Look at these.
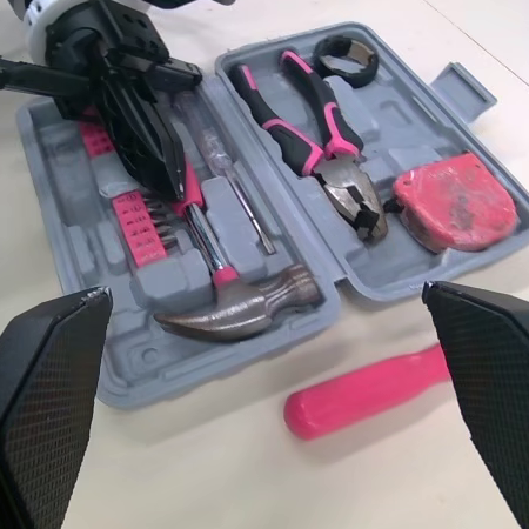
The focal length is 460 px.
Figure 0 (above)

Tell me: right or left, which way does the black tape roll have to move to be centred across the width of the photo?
left
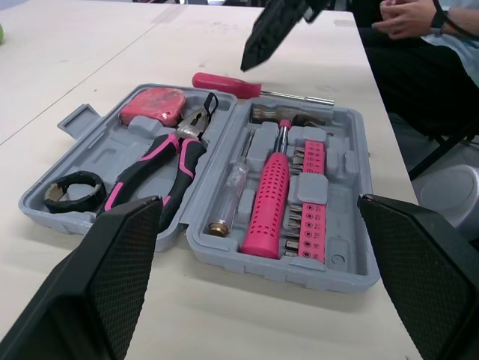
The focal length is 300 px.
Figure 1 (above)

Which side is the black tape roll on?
left
